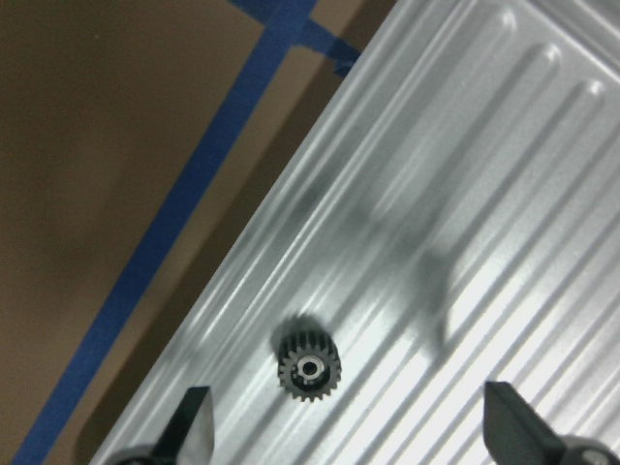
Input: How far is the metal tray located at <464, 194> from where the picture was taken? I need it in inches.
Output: 6.1 inches.
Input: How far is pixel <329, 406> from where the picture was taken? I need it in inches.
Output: 6.5 inches.
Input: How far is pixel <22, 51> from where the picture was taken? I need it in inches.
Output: 5.6 inches.
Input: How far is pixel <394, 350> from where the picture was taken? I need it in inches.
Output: 6.4 inches.
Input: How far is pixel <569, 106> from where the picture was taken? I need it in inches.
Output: 5.9 inches.
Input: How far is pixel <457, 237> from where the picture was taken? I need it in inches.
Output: 6.2 inches.
